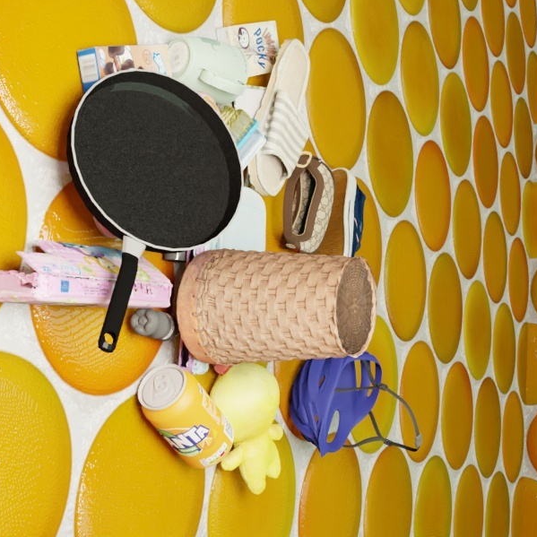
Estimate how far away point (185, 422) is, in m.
1.031
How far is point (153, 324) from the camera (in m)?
1.042
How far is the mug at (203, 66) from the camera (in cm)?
112.1
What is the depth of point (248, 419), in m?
1.144
